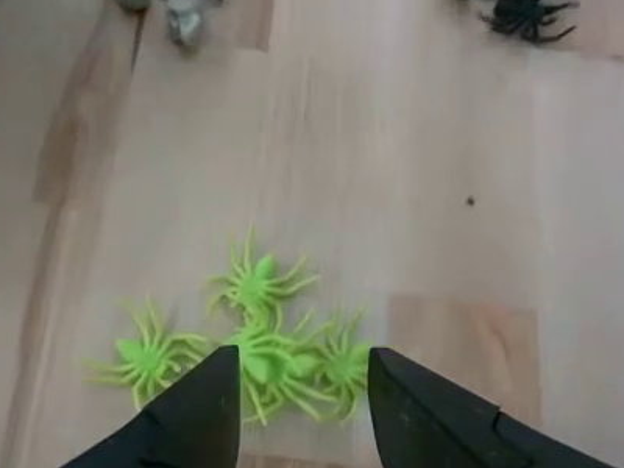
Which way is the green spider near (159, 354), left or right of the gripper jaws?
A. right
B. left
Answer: B. left
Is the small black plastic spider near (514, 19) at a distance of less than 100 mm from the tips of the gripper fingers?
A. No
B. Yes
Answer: A. No
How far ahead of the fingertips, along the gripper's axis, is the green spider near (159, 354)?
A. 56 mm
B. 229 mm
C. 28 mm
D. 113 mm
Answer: C. 28 mm
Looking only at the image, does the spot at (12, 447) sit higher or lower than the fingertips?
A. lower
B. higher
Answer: A. lower
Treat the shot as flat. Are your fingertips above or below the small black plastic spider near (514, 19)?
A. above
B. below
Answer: B. below
